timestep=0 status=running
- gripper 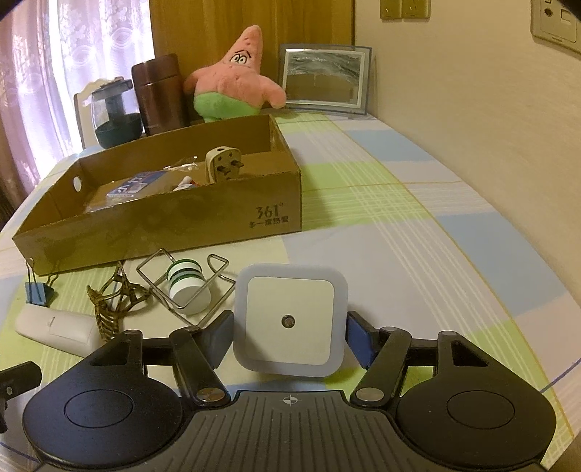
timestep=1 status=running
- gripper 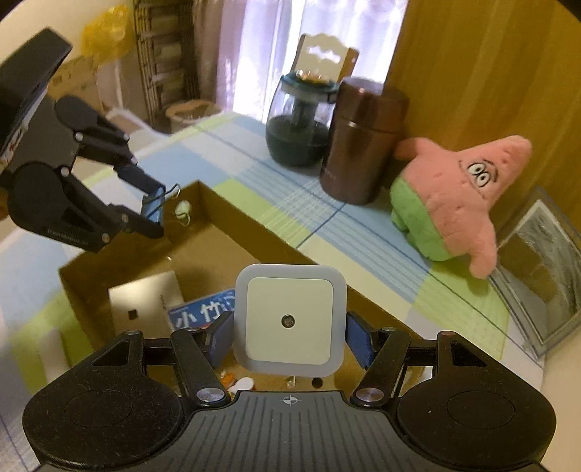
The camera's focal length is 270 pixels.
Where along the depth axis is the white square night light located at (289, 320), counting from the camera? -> 13.4 cm
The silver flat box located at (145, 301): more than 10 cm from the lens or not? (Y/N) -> Y
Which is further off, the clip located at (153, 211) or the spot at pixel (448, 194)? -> The spot at pixel (448, 194)
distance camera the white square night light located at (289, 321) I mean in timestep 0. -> 13.4 cm
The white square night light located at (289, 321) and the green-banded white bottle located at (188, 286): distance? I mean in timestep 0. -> 8.9 cm
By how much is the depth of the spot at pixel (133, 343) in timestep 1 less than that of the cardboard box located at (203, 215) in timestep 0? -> 15.7 cm
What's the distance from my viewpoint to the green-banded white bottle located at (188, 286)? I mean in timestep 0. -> 18.5 cm
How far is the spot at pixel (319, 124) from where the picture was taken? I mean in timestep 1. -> 44.6 cm
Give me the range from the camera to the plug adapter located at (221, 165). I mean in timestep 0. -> 31.6 cm
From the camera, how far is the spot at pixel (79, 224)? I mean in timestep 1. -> 14.0 cm
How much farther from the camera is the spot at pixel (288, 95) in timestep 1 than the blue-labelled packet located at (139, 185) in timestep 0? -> 12.9 cm
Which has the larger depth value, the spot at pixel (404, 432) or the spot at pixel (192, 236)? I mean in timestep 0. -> The spot at pixel (192, 236)
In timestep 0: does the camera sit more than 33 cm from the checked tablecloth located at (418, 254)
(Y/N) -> N
